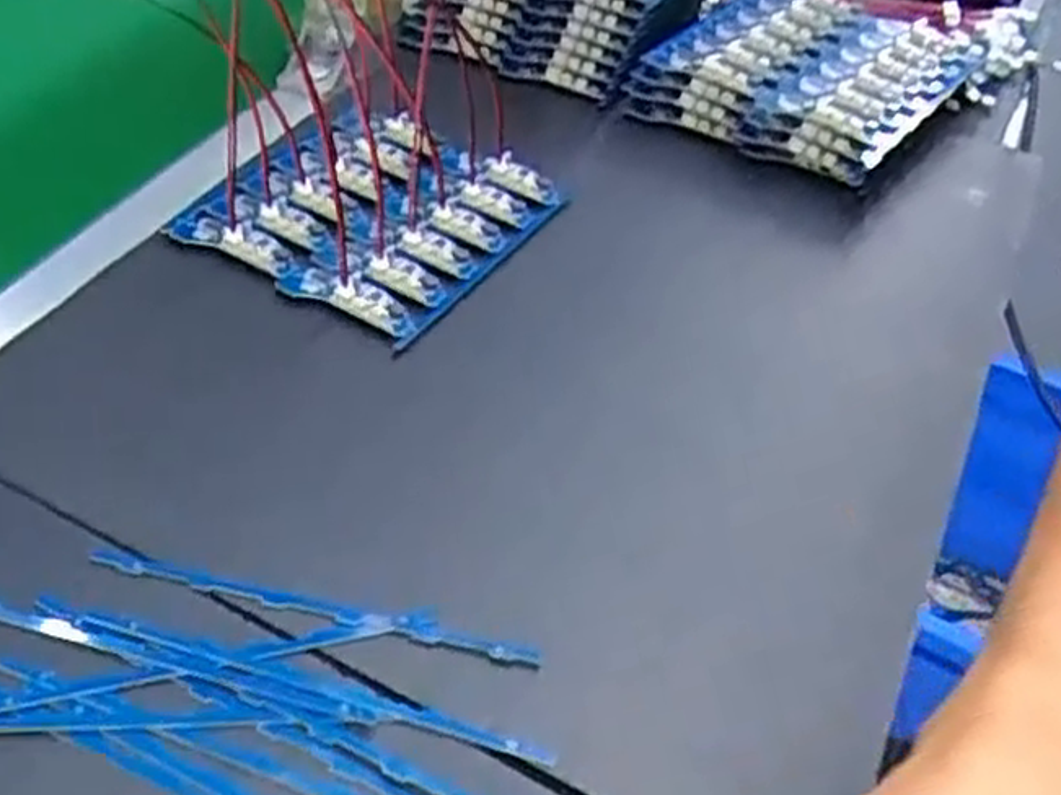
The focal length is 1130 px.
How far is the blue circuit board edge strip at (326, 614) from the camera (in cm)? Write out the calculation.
Edge pixels: (96, 562), (534, 653)
True span ~ 15.2 cm
Span in the image = sqrt((534 - 96)**2 + (653 - 562)**2) = 447 px
Depth = focal length * true span / span in the image = 1130 * 15.2 / 447 = 38.4 cm
